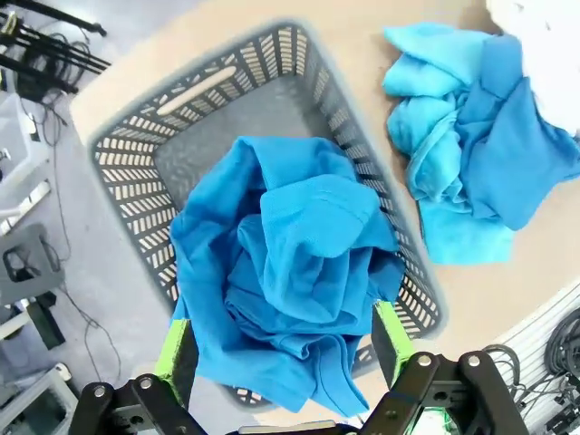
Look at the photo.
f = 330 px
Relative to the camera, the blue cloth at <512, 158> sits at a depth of 260mm.
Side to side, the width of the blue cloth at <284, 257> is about 222mm.
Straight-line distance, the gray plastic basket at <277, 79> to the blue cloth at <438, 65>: 175mm.
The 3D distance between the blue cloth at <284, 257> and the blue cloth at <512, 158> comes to 237mm.
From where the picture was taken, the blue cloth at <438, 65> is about 286mm away.
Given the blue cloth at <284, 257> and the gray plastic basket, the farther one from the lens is the gray plastic basket.
